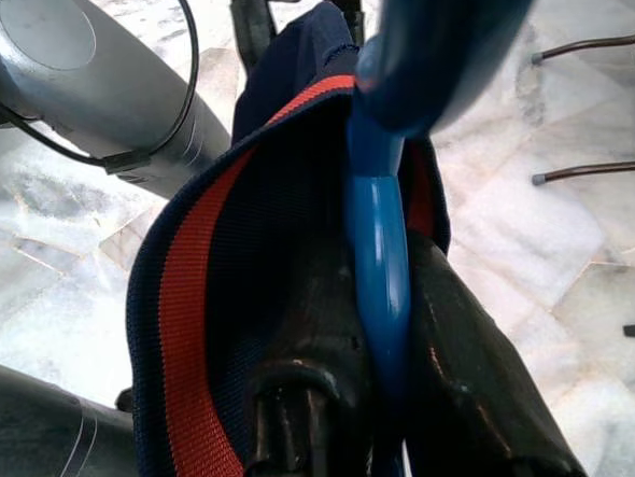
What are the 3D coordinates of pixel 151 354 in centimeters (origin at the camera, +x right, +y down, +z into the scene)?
(-3.3, 2.3, 8.6)

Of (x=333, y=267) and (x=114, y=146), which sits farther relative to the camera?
(x=114, y=146)

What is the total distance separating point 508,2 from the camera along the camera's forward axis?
0.164ft

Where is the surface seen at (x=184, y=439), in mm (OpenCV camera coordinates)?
(-26, 39, 85)

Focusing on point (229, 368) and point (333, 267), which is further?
point (229, 368)

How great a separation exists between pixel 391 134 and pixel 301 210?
4.9 centimetres

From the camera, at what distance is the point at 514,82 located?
3.830 feet

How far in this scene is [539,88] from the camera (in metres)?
1.165

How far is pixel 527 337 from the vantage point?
2.918ft

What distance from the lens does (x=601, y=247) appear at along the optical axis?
0.983 metres

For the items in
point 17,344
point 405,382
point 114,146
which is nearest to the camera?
point 405,382

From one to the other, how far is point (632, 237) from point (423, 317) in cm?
117.8

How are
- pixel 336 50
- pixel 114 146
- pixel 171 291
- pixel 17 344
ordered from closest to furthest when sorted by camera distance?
pixel 171 291 < pixel 336 50 < pixel 114 146 < pixel 17 344

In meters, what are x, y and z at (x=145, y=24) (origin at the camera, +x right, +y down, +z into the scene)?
(-0.447, -0.558, 1.120)

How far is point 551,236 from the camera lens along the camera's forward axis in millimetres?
985

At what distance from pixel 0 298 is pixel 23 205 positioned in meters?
0.206

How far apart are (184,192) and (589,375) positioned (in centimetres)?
101.1

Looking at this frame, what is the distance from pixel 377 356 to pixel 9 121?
11.98 inches

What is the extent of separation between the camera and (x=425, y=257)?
76 mm

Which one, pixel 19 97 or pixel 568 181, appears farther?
pixel 568 181

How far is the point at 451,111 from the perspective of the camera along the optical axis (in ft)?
0.220

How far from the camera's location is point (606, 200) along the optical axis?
103.3cm

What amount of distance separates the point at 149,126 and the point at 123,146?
2.3 cm
